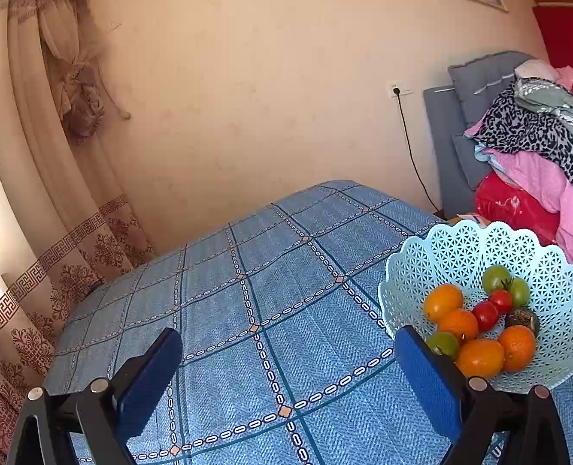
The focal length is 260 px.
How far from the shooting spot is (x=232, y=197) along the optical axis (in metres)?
1.26

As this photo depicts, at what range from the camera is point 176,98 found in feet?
3.39

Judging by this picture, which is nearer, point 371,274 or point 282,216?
point 371,274

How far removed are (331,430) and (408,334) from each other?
5.76 inches

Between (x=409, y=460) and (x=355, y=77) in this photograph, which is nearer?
(x=409, y=460)

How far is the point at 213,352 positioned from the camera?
0.30 meters

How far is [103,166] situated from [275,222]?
970 mm

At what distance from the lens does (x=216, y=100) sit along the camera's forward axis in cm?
108.3

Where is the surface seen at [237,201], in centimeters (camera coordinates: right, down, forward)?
(-23.6, -15.3, 127.5)

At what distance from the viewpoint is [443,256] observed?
0.846 feet

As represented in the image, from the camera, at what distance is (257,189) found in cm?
127.5

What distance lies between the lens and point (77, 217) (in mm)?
707

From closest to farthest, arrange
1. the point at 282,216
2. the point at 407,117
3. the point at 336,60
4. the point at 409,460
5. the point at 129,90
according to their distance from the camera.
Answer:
the point at 409,460, the point at 282,216, the point at 129,90, the point at 336,60, the point at 407,117

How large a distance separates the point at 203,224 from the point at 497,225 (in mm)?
1230

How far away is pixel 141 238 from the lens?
1.16 meters

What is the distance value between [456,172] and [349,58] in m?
0.87

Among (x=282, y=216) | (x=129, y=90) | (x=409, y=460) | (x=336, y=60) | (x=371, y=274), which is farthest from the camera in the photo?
(x=336, y=60)

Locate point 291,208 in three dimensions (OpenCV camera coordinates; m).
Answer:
(0.012, -0.054, 0.598)

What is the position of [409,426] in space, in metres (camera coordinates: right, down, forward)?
(0.097, 0.149, 0.148)

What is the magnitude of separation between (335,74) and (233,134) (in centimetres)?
59.4

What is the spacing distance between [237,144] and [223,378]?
43.25 inches

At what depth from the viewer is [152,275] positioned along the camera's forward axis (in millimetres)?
550

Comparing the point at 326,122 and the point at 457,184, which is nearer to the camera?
the point at 326,122
